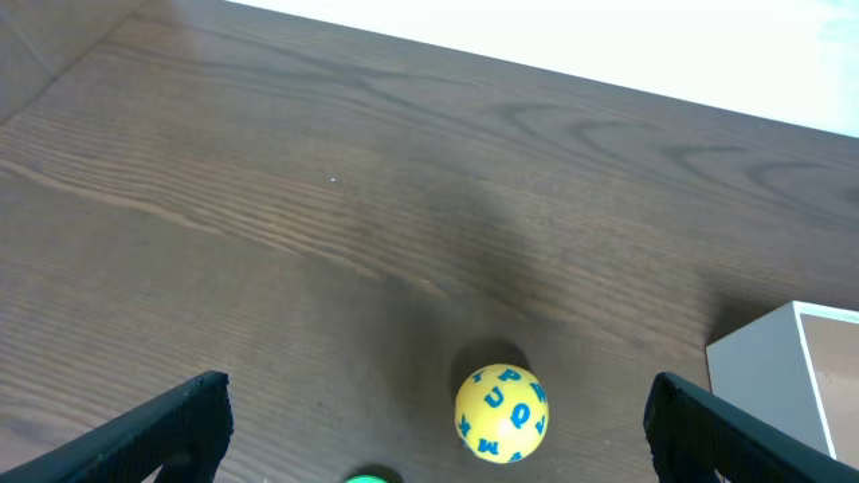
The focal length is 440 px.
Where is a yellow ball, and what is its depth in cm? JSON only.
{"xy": [502, 404], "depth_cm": 28.1}
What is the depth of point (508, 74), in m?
0.553
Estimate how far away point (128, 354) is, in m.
0.349
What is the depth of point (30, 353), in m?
0.345
